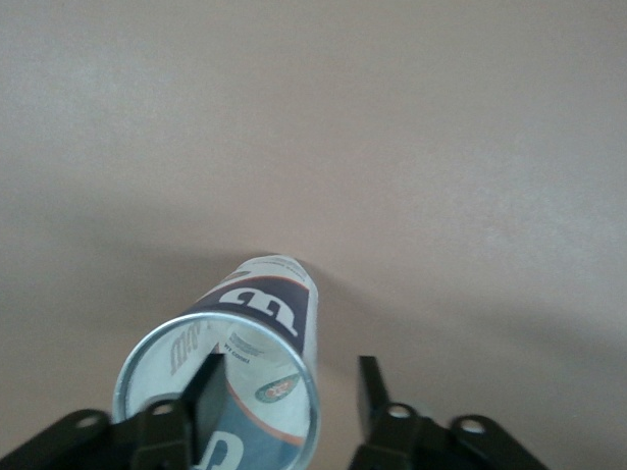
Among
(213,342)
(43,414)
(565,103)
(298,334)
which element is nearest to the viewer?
(298,334)

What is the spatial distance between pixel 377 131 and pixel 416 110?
0.121 feet

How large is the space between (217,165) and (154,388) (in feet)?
0.706

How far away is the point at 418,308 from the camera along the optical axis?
346 mm

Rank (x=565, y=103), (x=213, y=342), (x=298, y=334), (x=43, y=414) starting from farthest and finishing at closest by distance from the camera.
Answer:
(x=43, y=414)
(x=565, y=103)
(x=213, y=342)
(x=298, y=334)

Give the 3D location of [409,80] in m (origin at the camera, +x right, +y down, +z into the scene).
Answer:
(0.081, -0.131, 0.333)

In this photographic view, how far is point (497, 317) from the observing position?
34.5 cm

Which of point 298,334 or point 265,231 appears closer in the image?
point 298,334

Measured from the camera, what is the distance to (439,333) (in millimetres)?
347

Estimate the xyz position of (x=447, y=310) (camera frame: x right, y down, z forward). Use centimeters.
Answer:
(11.8, 6.6, 34.6)

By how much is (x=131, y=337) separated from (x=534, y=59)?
0.425 metres

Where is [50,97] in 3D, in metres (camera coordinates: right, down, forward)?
(-0.226, -0.118, 0.340)

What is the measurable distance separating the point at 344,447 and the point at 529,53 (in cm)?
38.0

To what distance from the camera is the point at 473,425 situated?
0.351 ft

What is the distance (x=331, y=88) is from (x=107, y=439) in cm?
29.9

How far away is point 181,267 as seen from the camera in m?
0.347

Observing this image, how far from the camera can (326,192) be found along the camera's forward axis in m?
0.341

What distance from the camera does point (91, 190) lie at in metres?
0.344

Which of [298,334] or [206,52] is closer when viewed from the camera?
[298,334]

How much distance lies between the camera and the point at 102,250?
1.141ft

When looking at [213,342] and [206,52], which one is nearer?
[213,342]

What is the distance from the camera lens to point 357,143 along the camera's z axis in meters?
0.338

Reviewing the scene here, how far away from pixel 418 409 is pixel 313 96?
0.291 m
